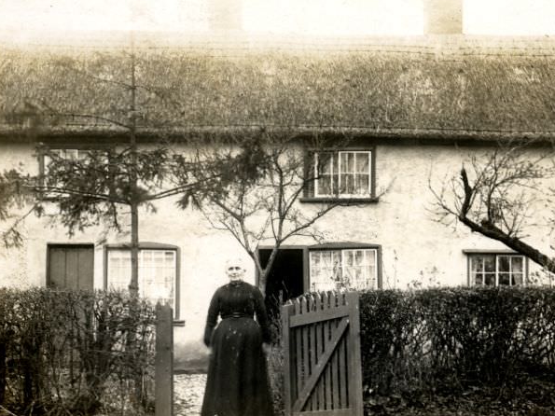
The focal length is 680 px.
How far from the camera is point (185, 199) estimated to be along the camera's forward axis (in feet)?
27.1

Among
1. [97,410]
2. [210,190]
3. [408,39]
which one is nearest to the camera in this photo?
[97,410]

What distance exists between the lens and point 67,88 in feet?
42.7

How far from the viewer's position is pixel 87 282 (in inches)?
503

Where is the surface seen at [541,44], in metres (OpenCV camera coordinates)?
(5.83, -3.61, 14.76)

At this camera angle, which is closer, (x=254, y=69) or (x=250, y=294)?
(x=250, y=294)

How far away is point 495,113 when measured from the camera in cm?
1323

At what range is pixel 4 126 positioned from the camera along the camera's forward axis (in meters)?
12.3

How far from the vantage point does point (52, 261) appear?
12.8m

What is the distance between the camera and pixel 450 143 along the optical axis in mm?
13193

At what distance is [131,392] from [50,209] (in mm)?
6925

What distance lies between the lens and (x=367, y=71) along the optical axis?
14.0 m

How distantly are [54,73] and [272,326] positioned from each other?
7.02 m

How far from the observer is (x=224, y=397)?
715 centimetres

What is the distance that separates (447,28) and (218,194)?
9.07 m

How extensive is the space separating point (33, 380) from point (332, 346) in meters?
3.23

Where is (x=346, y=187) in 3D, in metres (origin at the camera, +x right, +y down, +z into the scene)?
(1.34, -0.39, 13.14)

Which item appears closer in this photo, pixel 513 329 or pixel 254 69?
pixel 513 329

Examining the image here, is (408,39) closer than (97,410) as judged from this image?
No

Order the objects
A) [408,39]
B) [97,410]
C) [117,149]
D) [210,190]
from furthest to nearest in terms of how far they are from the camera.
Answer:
[408,39], [117,149], [210,190], [97,410]

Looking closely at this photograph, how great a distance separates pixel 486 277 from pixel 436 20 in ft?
20.5

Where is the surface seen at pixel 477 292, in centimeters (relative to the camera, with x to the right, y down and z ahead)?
(243, 103, 815)

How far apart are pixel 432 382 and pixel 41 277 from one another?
7.78 metres
